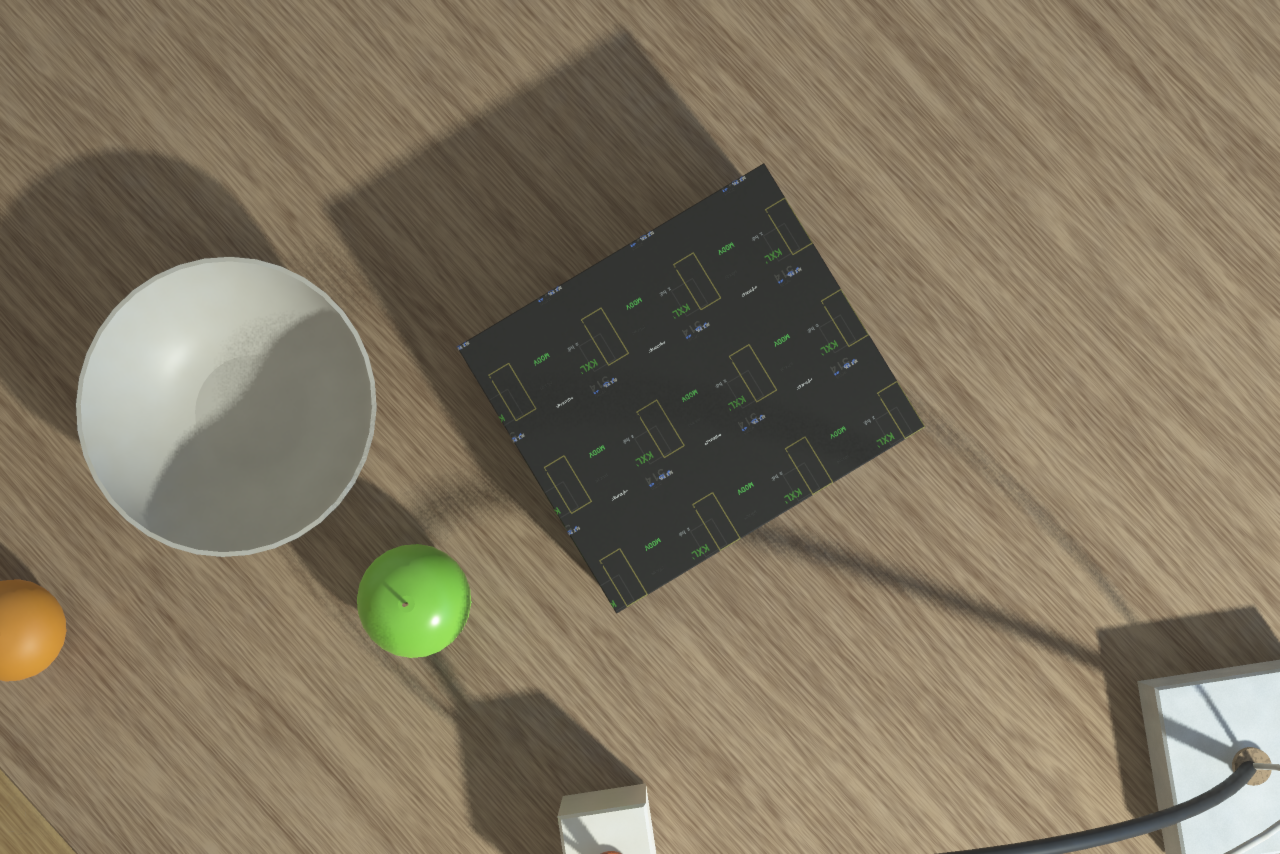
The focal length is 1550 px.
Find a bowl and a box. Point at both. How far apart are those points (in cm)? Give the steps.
Bowl: pixel (226, 406), depth ≈ 106.2 cm
Box: pixel (690, 387), depth ≈ 97.6 cm
Gap in the image plane ≈ 31.6 cm
Depth gap = 106.2 − 97.6 = 8.6 cm
Straight-line distance = √(gap in the image plane² + depth gap²) = √(31.6² + 8.6²) = 32.7 cm
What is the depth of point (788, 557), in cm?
106.1
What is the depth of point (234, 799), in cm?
105.4
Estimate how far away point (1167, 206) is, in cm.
107.3
